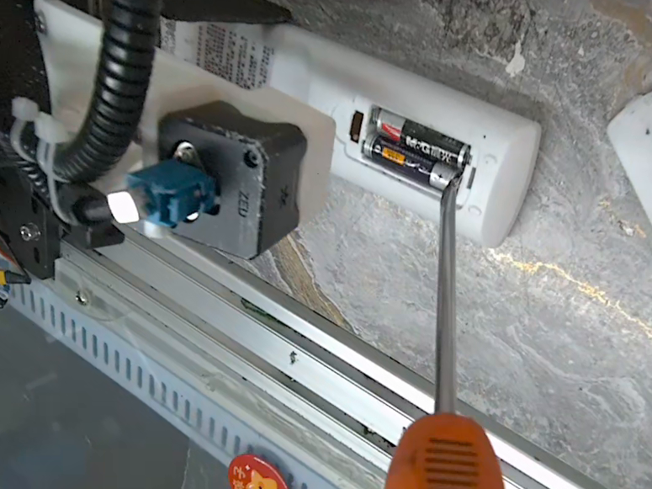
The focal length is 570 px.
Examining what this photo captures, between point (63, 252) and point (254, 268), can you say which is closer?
point (254, 268)

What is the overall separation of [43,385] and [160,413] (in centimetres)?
13.5

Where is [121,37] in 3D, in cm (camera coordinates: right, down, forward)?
(-3.8, -3.7, 12.7)

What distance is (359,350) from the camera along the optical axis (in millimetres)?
300

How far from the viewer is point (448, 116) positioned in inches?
8.72

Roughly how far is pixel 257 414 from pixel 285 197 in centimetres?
22.1

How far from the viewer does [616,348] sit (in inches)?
8.50

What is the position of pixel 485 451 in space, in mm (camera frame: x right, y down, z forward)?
(28, 34, 93)

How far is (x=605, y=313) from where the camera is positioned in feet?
0.71

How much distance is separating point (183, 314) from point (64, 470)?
236 millimetres

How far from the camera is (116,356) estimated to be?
0.42 m

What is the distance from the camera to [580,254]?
0.715 ft

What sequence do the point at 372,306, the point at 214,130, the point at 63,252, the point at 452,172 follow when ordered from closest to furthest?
the point at 214,130 → the point at 452,172 → the point at 372,306 → the point at 63,252

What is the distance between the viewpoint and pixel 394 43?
0.25 m

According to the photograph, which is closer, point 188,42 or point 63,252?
point 188,42

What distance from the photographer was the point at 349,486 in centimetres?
32.2

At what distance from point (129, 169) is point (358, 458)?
0.21 meters

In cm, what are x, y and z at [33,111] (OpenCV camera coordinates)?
(-8.1, -3.3, 18.7)

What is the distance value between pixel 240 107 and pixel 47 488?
499mm

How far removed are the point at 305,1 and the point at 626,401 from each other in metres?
0.22

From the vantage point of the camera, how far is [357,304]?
29.2cm

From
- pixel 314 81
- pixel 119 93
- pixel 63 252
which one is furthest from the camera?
pixel 63 252

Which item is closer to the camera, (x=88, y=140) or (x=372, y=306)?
(x=88, y=140)
